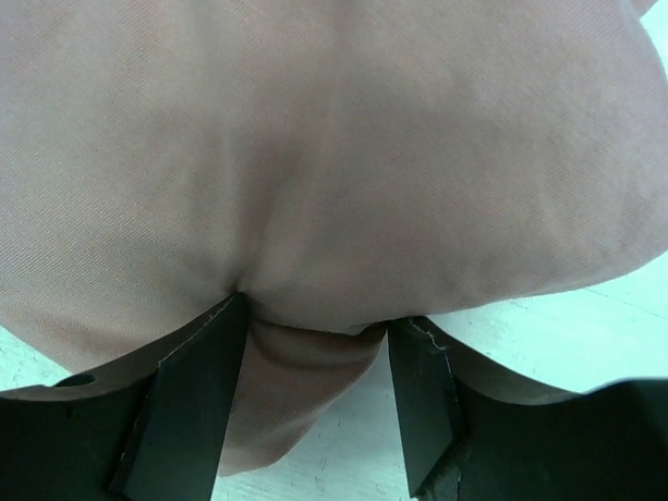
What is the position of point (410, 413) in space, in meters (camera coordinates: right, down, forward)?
(0.020, 0.042, 0.109)

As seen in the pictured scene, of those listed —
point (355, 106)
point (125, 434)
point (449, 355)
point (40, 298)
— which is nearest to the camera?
point (125, 434)

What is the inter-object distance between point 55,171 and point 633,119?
165mm

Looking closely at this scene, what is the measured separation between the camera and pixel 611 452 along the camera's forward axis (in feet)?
0.127

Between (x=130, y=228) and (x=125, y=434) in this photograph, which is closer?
(x=125, y=434)

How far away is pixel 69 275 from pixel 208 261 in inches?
1.88

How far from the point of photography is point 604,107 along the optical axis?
0.106 m

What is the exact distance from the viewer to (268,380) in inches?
5.52

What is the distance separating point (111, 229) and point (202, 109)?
4.7 cm

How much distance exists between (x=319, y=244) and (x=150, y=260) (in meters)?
0.055

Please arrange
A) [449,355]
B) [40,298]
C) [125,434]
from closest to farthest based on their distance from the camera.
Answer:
[125,434]
[449,355]
[40,298]

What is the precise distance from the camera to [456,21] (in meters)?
0.107

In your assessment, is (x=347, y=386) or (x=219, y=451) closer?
(x=219, y=451)

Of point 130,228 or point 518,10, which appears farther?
point 130,228

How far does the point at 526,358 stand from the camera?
150 millimetres

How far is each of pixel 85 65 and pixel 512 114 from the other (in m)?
0.122

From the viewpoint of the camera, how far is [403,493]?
16.1 cm

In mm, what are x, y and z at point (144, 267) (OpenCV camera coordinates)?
(-60, 5, 134)

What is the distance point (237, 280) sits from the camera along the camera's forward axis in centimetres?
13.3

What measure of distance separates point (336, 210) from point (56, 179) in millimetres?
90

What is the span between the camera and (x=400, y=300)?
121 millimetres

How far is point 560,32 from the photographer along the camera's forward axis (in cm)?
10.5

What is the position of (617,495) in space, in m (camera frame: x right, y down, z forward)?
(0.026, 0.022, 0.038)
